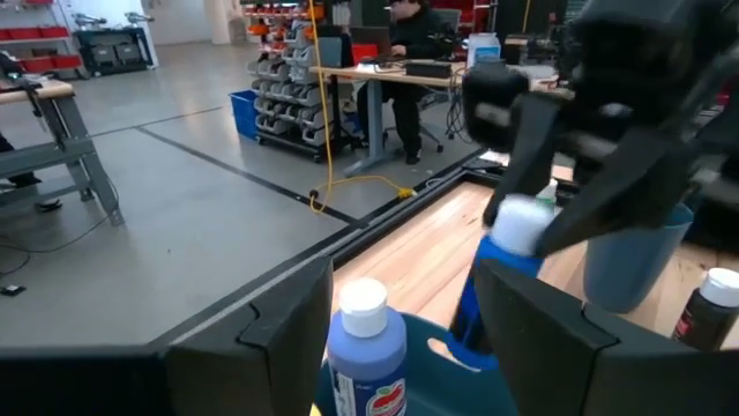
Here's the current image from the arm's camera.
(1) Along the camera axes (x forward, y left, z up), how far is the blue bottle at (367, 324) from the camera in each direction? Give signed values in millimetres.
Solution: (209, 3, -63)
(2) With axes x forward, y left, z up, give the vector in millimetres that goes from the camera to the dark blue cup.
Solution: (370, -255, -43)
